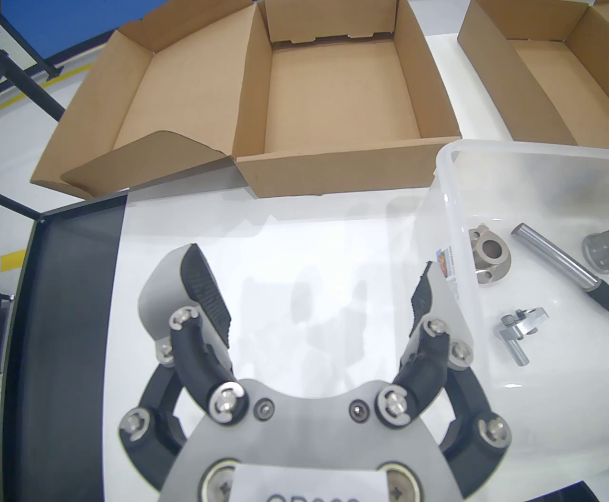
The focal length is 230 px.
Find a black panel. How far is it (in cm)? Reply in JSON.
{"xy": [61, 332], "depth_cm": 27.1}
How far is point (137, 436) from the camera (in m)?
0.063
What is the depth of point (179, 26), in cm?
32.3
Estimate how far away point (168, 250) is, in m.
0.265
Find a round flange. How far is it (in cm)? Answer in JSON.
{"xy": [489, 257], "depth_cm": 20.4}
